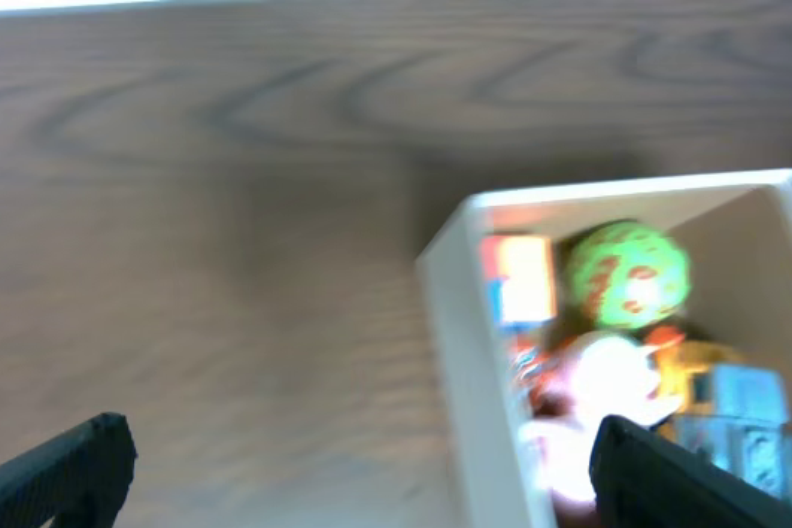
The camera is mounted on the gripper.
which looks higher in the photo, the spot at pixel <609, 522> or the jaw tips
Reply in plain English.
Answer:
In the photo, the jaw tips appear higher than the spot at pixel <609, 522>.
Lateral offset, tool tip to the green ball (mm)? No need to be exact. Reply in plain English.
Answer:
For the green ball: 157mm to the right.
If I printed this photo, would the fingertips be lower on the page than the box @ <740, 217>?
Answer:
Yes.
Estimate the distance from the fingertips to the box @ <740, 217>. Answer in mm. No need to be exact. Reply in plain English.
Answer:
The fingertips are 302mm from the box @ <740, 217>.
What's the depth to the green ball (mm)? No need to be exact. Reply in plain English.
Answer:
277mm, roughly.
